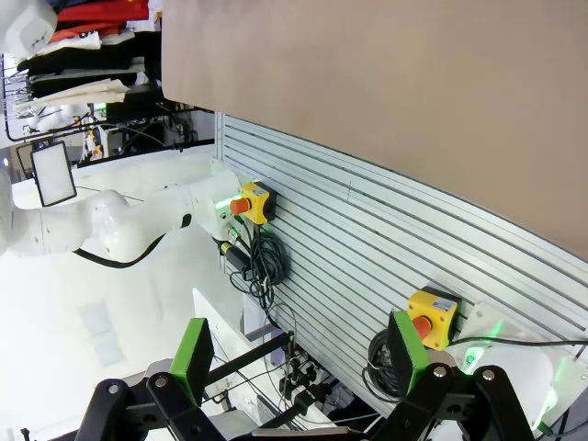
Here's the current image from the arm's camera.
please estimate depth for the spot at (46, 271)
Tell me briefly.
Somewhere near 1.446 m.
Find the depth of the spot at (500, 258). Tell me briefly.
0.420 m from the camera.
From where the camera sits, does the spot at (508, 120) lie nearer than the spot at (285, 126)?
yes
What's the camera's distance to the spot at (297, 14)? Tell me briefly.
It's 0.406 m away.
From where this photo was taken, how far away is the spot at (186, 250)? Tell me briefly.
It's roughly 1.984 m from the lens.
